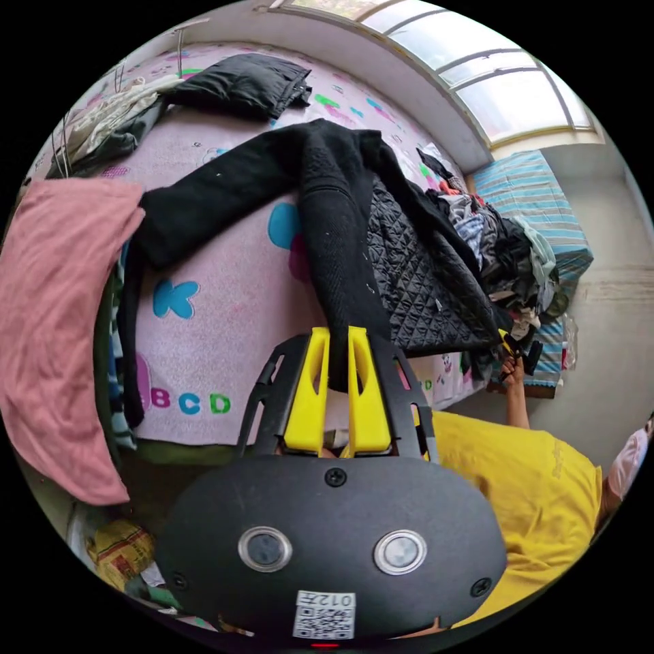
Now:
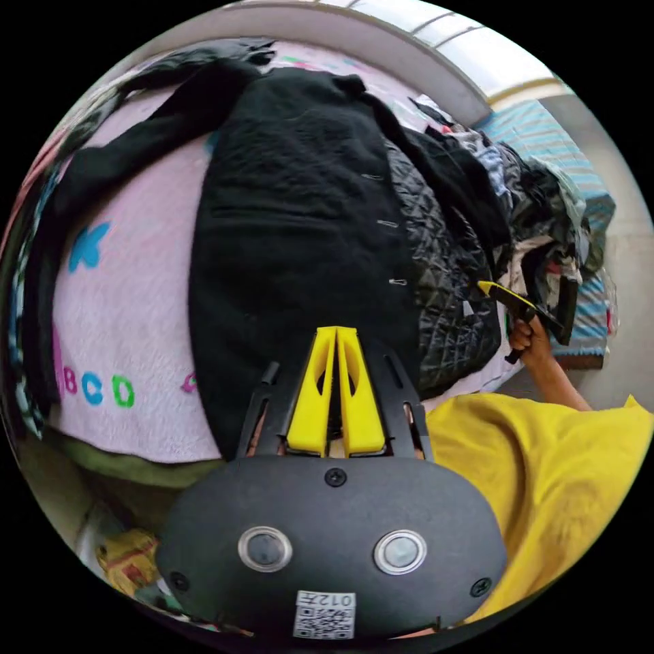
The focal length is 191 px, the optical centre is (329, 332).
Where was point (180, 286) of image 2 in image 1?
[265, 342]
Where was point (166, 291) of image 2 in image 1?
[256, 345]
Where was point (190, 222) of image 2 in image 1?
[268, 299]
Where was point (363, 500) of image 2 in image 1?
on the gripper
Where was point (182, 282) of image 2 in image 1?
[267, 340]
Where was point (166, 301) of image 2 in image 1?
[257, 351]
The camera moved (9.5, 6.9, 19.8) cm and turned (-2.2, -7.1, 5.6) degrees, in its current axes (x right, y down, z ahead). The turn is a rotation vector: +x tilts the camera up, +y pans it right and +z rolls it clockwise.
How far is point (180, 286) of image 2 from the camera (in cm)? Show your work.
Match in image 1: (265, 342)
Lens distortion: too large to triangulate
Depth ≈ 17.6 cm
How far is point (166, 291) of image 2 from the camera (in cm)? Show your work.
Match in image 1: (256, 345)
Lens distortion: too large to triangulate
Depth ≈ 16.9 cm
